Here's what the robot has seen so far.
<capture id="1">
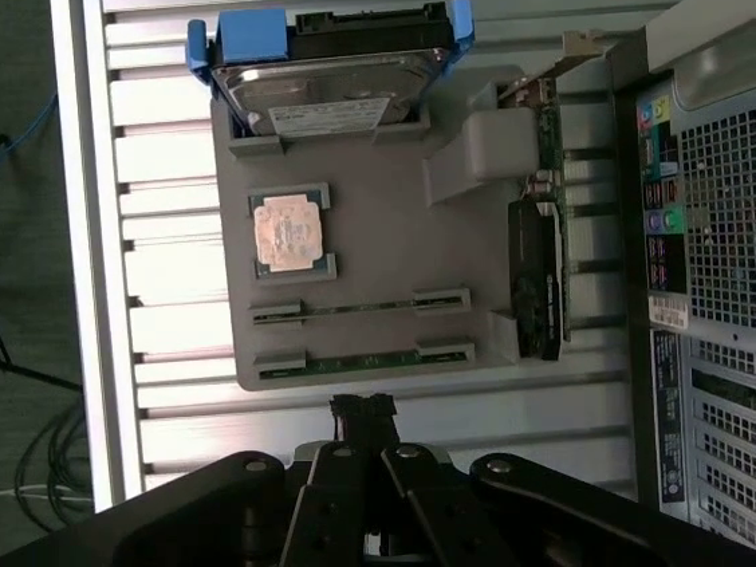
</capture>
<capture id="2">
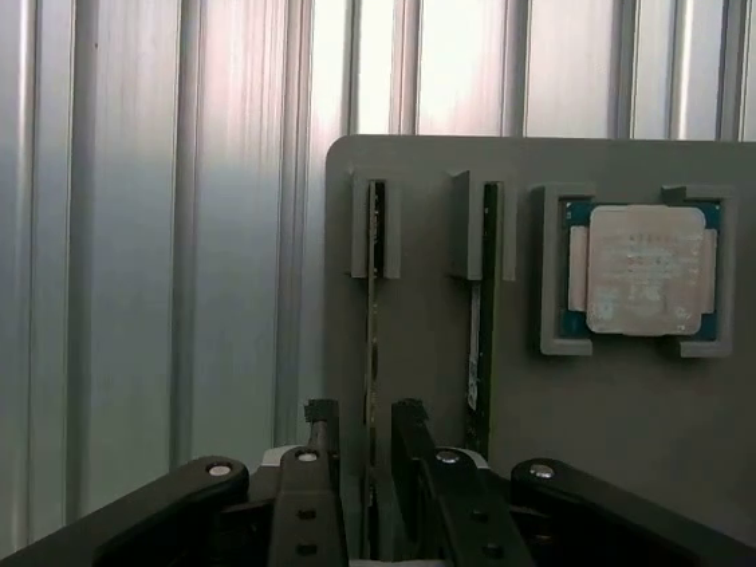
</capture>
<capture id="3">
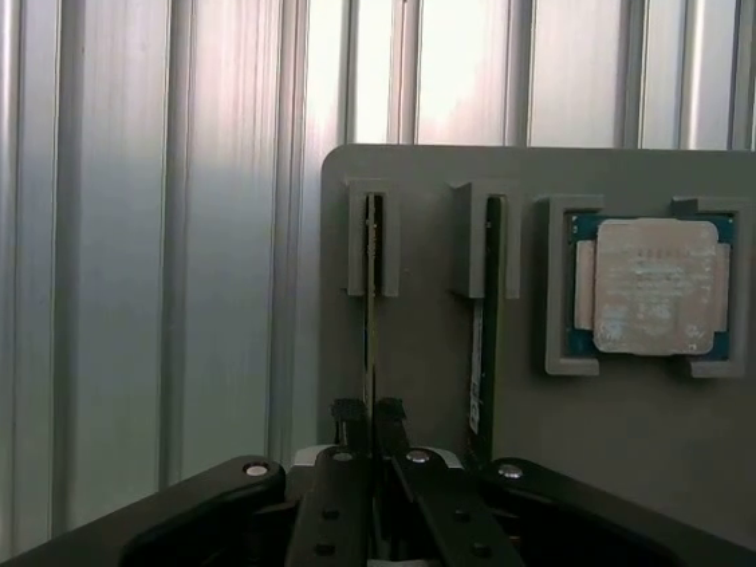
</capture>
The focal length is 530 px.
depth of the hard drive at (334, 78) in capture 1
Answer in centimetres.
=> The range from the camera to the hard drive at (334, 78) in capture 1 is 23.0 centimetres.
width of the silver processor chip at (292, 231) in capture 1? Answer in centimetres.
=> Edge to edge, the silver processor chip at (292, 231) in capture 1 spans 4.3 centimetres.
